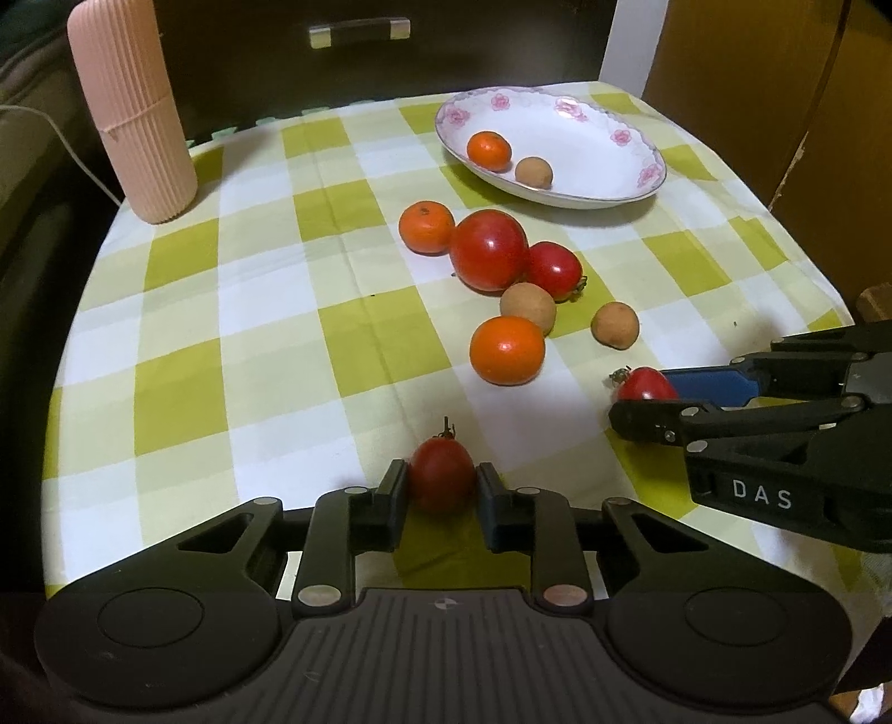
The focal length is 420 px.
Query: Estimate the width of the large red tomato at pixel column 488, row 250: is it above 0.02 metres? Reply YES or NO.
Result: YES
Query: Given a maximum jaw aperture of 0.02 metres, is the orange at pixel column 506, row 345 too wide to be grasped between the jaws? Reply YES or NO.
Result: YES
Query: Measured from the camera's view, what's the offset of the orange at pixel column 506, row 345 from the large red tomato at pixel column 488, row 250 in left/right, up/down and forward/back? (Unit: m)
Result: right 0.005 metres, down 0.050 metres, back 0.022 metres
